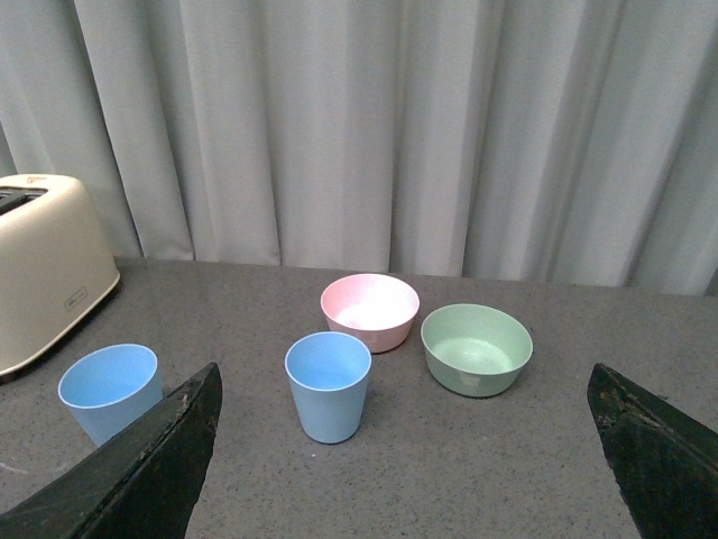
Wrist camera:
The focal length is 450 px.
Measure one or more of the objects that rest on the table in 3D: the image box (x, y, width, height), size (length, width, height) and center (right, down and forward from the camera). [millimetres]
1. blue cup: [285, 331, 86, 113]; [76, 74, 82]; [-26, 116, 419] mm

